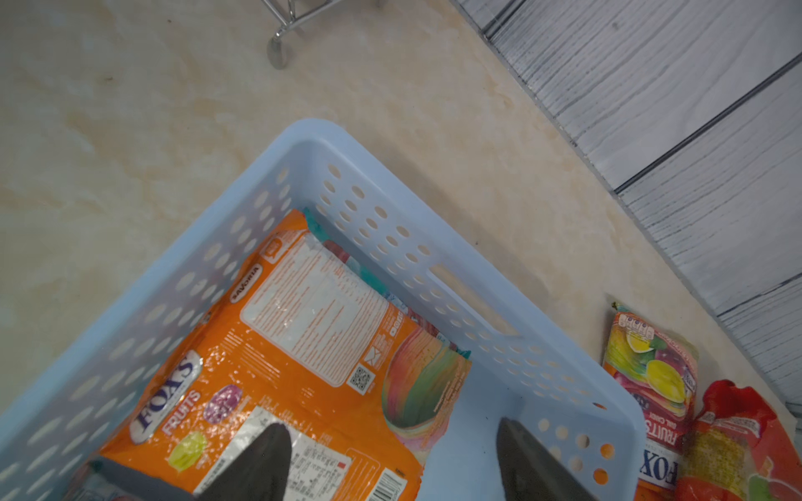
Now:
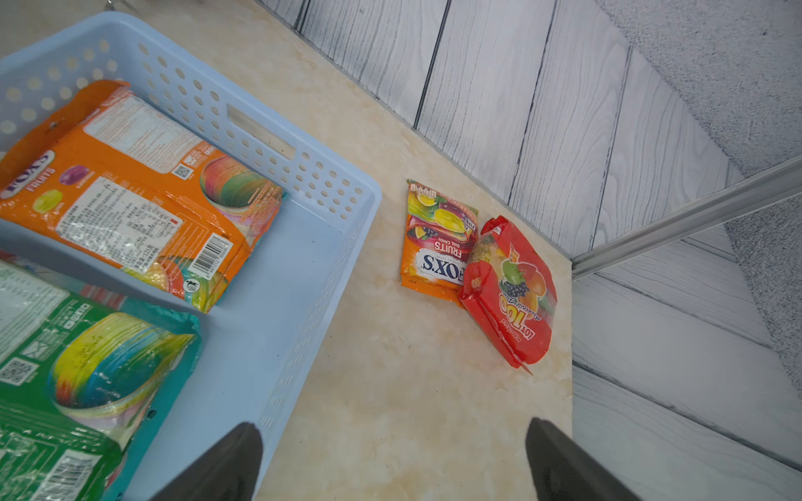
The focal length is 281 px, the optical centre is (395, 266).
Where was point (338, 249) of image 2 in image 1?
hidden
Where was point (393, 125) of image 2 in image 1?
[598, 199]
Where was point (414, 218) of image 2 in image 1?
[619, 376]
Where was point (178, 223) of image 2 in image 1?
[346, 466]
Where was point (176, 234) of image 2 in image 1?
[341, 483]
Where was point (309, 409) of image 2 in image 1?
out of view
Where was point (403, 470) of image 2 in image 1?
out of view
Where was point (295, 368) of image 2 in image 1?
out of view
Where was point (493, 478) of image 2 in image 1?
out of view
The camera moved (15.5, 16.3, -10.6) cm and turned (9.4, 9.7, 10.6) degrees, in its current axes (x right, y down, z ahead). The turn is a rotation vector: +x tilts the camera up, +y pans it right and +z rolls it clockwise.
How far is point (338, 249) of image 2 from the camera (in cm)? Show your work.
In image 1: hidden, so can't triangulate
Estimated depth ≈ 32.3 cm
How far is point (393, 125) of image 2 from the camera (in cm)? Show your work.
In image 1: (598, 199)
Lens distortion: small, but non-square pixels can throw off triangulation
Estimated depth ≈ 44.9 cm
